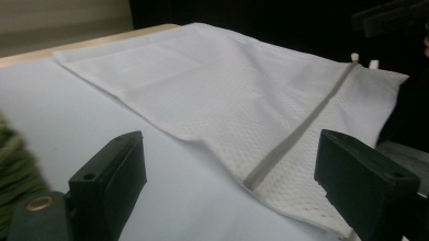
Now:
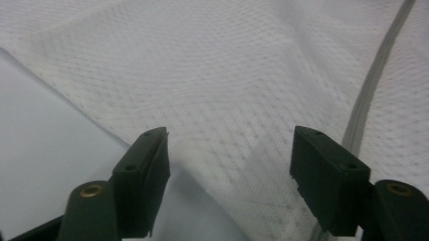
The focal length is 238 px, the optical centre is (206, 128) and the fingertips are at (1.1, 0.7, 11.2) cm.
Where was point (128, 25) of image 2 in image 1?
[174, 88]
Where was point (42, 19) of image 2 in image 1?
[130, 83]
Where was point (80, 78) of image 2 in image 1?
[150, 109]
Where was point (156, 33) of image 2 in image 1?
[190, 92]
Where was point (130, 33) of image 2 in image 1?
[175, 92]
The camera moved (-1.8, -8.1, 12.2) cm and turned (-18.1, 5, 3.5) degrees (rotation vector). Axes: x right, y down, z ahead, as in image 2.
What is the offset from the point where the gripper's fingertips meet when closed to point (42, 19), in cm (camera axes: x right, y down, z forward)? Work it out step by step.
Match in image 1: (130, 83)
Lens distortion: small
Corrected for the turn = (130, 83) rotated by (18.1, -5, -3.5) degrees = (90, 0)
Parallax in x = 90 - 42 = 48 px
Pixels from centre = 90 - 206 = -116 px
Depth = (focal length * move right - pixels from centre * move ahead) / parallax = (238 * (-1.8) - (-116) * 12.2) / 48 = (-428.4 - (-1415.2)) / 48 = 986.8 / 48 = 20.6 cm
Right of the camera ~ -14.3 cm
Down from the camera ~ -9.7 cm
Offset = (right, down, depth) - fingertips = (-14.3, -9.7, 20.6) - (1.1, 0.7, 11.2) = (-15.4, -10.4, 9.4) cm
If I closed now, would that point be between the fingertips? no
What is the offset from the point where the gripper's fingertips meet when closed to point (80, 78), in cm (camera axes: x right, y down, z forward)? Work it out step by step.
Match in image 1: (150, 109)
Lens distortion: small
Corrected for the turn = (150, 109) rotated by (18.1, -5, -3.5) degrees = (118, 32)
Parallax in y = 32 - 78 = -46 px
Pixels from centre = 32 - 128 = -96 px
Depth = (focal length * move down - pixels from centre * move ahead) / parallax = (238 * (-8.1) - (-96) * 12.2) / (-46) = (-1927.8 - (-1171.2)) / (-46) = -756.6 / (-46) = 16.4 cm
Right of the camera = (x - centre x) * depth / focal length = (80 - 206) * 16.4 / 238 = -8.7 cm
Down from the camera = (y - centre y) * depth / focal length = (78 - 128) * 16.4 / 238 = -3.4 cm
Offset = (right, down, depth) - fingertips = (-8.7, -3.4, 16.4) - (1.1, 0.7, 11.2) = (-9.8, -4.1, 5.2) cm
If I closed now, would that point be between the fingertips? no
